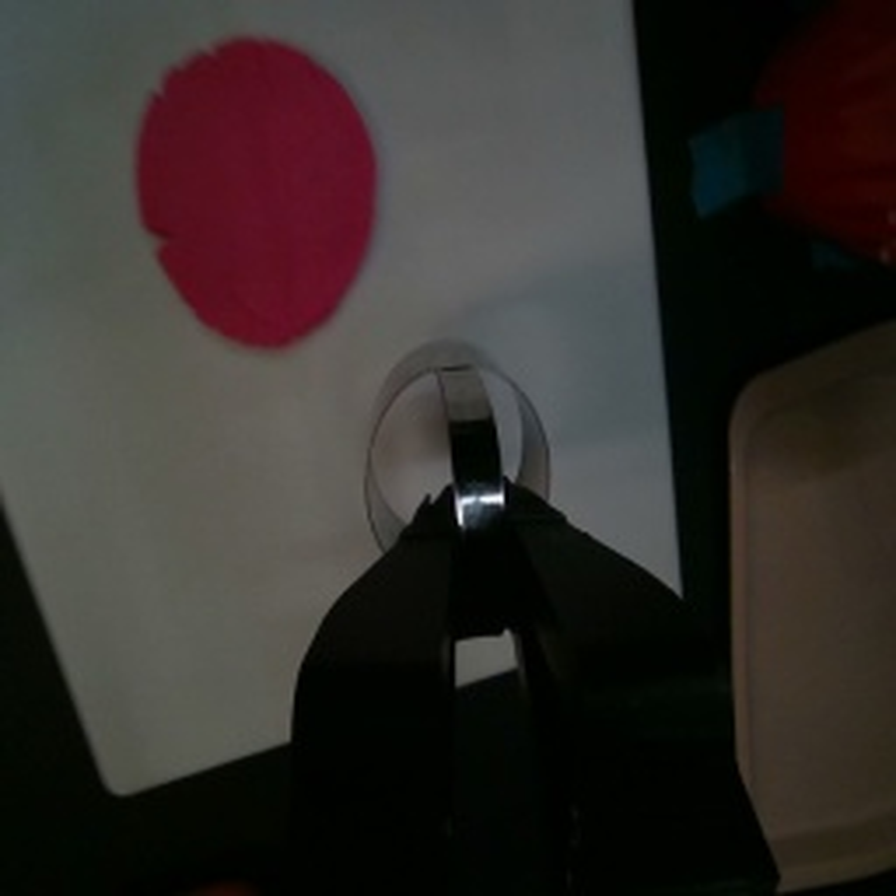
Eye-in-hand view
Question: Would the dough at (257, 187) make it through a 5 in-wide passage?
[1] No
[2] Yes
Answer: 2

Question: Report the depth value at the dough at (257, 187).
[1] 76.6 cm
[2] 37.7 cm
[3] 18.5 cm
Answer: 3

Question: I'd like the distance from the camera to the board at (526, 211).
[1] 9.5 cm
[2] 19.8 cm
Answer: 2

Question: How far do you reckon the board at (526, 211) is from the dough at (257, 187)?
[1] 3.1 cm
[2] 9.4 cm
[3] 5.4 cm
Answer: 2

